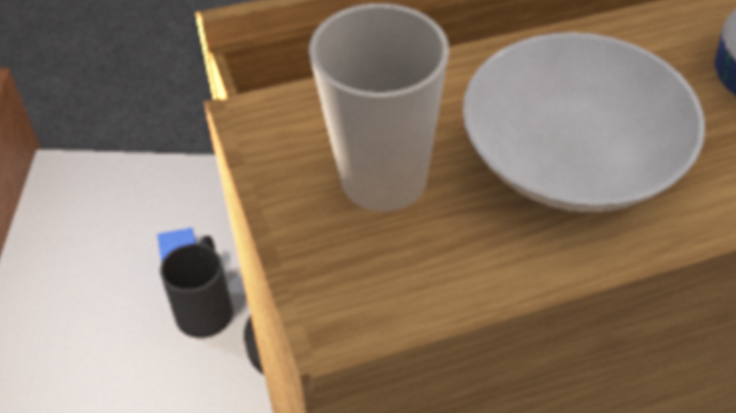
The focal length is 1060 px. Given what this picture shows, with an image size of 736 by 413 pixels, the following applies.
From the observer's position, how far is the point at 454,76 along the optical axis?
71.7cm

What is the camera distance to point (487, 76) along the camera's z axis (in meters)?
0.664

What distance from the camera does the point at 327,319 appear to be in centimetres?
59.1

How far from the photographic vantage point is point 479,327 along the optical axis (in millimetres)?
584

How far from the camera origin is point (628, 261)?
24.00 inches

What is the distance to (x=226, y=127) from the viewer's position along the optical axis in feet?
2.264

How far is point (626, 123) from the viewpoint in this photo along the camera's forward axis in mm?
674

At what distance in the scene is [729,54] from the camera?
26.85 inches

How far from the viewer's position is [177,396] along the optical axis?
4.018 feet
